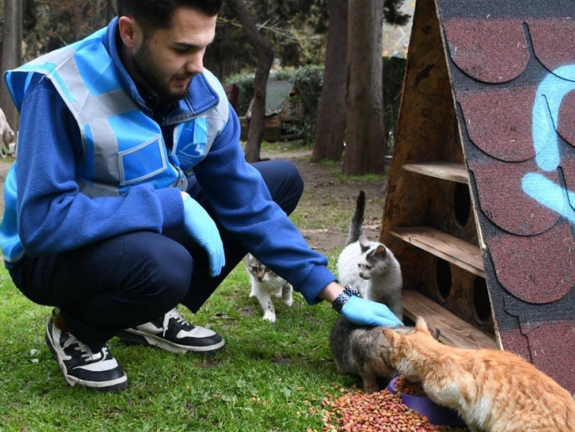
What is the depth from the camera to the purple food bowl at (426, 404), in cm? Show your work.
Edge pixels: (390, 380), (464, 426)
Real size across the view: about 35.9 cm
Apparent size = sqrt((464 - 390)^2 + (426 - 380)^2) = 87 px
Focal length: about 750 px
Depth = focal length * real size / apparent size = 750 * 35.9 / 87 = 309.5 cm
